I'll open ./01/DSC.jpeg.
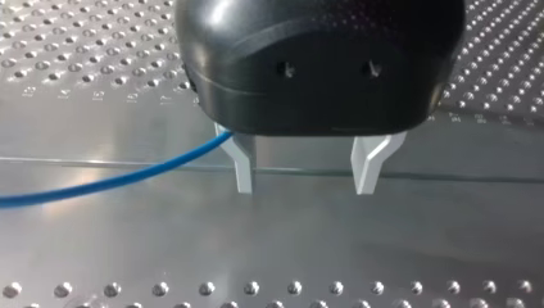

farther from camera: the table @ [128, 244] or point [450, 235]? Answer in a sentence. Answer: Depth comparison of the table @ [128, 244] and point [450, 235]: the farther is point [450, 235].
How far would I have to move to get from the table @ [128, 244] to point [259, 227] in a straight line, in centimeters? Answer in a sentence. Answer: Taking depth into account, the table @ [128, 244] and point [259, 227] are 6.3 cm apart.
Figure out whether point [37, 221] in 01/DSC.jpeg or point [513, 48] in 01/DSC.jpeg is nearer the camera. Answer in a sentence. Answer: Out of point [513, 48] in 01/DSC.jpeg and point [37, 221] in 01/DSC.jpeg, closest to the camera is point [37, 221] in 01/DSC.jpeg.
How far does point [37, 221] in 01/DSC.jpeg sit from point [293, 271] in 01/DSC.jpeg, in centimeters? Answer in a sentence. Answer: Measured point to point, point [293, 271] in 01/DSC.jpeg and point [37, 221] in 01/DSC.jpeg are 12.3 cm apart.
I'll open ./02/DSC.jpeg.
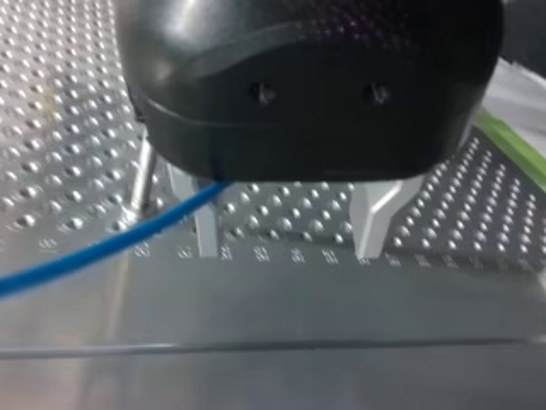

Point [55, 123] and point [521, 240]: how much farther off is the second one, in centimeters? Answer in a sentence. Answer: In this image, point [521, 240] is behind point [55, 123] by roughly 6.6 cm.
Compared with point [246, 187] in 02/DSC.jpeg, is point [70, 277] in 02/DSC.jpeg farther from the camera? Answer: No.
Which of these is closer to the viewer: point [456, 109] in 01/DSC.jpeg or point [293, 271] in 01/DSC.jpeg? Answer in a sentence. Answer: Out of point [456, 109] in 01/DSC.jpeg and point [293, 271] in 01/DSC.jpeg, closest to the camera is point [293, 271] in 01/DSC.jpeg.
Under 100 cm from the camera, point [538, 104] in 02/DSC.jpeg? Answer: Yes.
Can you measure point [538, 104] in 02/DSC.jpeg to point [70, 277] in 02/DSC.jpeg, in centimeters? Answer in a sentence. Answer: The real-world distance between point [538, 104] in 02/DSC.jpeg and point [70, 277] in 02/DSC.jpeg is approximately 59.3 cm.
